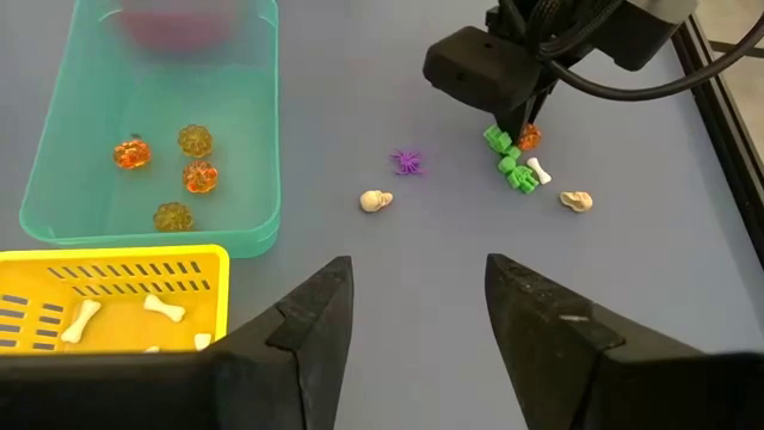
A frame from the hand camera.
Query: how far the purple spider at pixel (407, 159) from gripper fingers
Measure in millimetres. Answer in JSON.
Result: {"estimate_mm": 211}
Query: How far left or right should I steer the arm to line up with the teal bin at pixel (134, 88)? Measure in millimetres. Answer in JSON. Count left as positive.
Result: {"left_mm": 206}
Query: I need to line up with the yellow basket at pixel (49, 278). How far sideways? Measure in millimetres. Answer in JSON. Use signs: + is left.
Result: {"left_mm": 190}
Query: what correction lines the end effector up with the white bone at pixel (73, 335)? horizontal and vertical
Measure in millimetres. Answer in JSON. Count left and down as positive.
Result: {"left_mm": 189, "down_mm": 88}
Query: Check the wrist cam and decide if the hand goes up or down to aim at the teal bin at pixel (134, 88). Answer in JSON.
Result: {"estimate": "up"}
